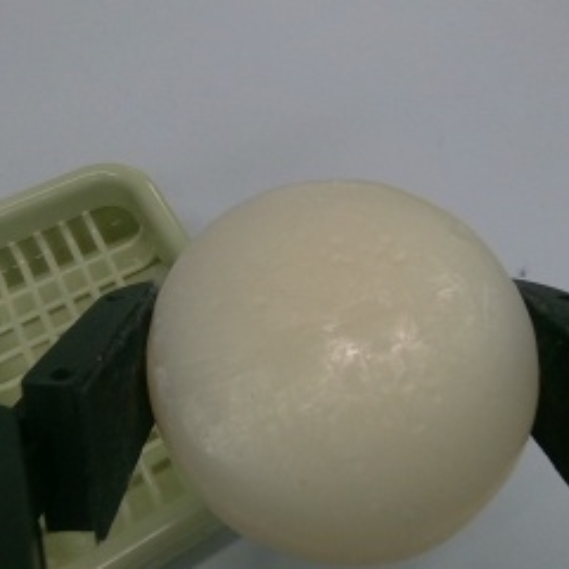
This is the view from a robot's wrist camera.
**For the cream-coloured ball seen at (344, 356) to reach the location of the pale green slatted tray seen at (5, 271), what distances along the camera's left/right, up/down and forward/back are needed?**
Left: 0.103 meters, then up: 0.015 meters, then forward: 0.103 meters.

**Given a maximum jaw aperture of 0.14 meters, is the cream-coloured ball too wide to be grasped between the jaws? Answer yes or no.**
No.

